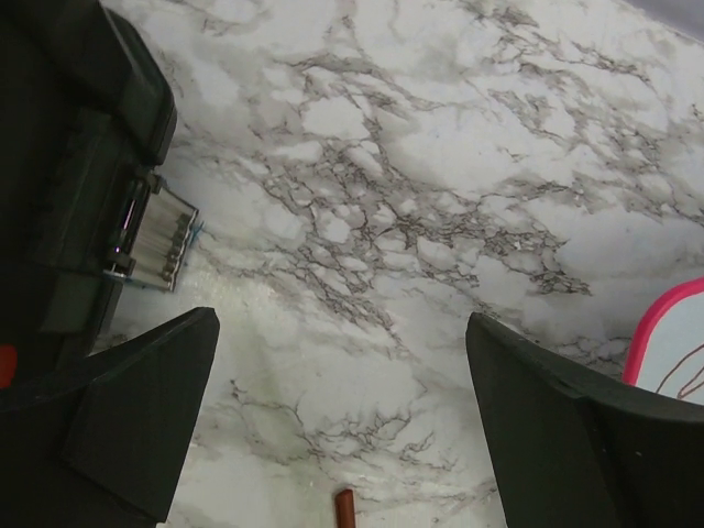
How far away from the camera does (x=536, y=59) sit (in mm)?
435

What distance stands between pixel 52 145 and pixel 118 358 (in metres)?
0.132

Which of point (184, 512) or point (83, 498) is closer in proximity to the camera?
point (83, 498)

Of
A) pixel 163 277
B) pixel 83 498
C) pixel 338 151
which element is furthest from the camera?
pixel 338 151

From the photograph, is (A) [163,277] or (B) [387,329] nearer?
(A) [163,277]

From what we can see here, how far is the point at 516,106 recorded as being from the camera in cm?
42.2

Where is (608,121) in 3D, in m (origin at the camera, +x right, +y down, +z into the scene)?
(0.266, -0.155, 0.448)

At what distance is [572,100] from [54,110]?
17.72 inches

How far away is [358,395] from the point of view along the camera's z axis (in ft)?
1.151

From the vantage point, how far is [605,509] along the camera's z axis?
0.073 m

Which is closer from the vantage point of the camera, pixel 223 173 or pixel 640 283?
pixel 223 173

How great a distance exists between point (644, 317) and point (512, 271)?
0.609 feet

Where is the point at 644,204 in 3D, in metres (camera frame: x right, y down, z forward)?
(0.302, -0.068, 0.445)

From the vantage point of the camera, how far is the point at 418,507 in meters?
0.351

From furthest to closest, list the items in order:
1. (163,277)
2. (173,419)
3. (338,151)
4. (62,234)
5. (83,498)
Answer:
(338,151) → (163,277) → (62,234) → (173,419) → (83,498)

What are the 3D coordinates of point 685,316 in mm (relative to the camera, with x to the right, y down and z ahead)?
(170, 24, 219)

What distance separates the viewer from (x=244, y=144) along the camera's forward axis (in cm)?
35.4

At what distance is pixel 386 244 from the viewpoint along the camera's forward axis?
37.2cm

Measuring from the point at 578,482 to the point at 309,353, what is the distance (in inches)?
10.93

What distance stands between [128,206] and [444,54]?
324 millimetres

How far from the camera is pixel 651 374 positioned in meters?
0.231

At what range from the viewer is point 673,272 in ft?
1.453

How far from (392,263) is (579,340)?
0.198m
